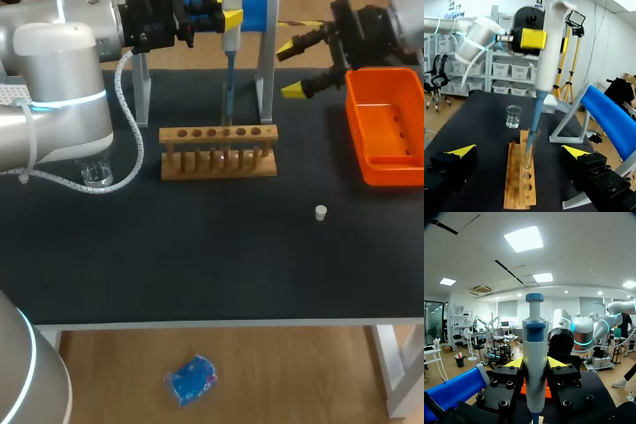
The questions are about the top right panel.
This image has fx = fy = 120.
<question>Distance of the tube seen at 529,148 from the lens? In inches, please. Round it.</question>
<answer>9</answer>
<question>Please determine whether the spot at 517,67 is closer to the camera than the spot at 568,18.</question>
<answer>No</answer>
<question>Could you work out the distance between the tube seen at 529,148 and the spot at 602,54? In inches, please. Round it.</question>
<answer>115</answer>
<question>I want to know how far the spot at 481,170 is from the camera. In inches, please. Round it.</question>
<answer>12</answer>
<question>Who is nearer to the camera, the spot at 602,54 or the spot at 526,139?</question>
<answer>spot at 526,139</answer>
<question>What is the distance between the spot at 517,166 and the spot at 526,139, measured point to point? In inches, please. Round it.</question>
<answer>4</answer>
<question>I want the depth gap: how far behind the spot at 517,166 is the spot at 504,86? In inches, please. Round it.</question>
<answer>71</answer>
